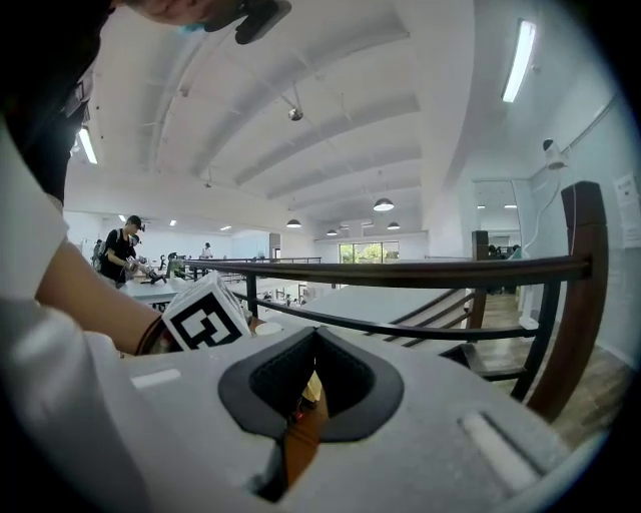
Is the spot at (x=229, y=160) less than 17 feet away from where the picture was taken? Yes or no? Yes
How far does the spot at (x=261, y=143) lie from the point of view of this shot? 10.2 feet
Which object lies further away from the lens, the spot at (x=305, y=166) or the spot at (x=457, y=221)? The spot at (x=305, y=166)
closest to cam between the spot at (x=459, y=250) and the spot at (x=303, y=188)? The spot at (x=459, y=250)
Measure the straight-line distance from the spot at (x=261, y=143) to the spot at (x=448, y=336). 14.4 feet
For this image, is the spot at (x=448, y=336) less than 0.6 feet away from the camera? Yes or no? No
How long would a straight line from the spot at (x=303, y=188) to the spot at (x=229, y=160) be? 8.4 feet
